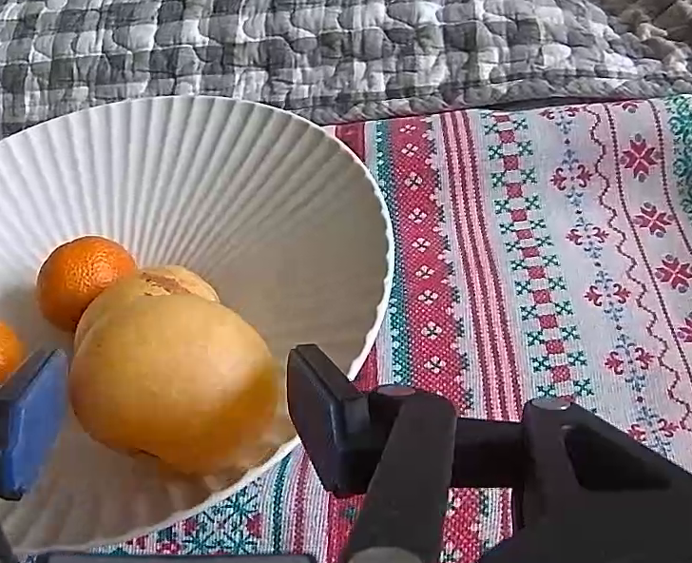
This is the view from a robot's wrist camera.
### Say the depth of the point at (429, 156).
287 mm

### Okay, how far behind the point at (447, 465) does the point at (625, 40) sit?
230 mm

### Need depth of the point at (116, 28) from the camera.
348 mm

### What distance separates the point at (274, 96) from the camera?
329 mm

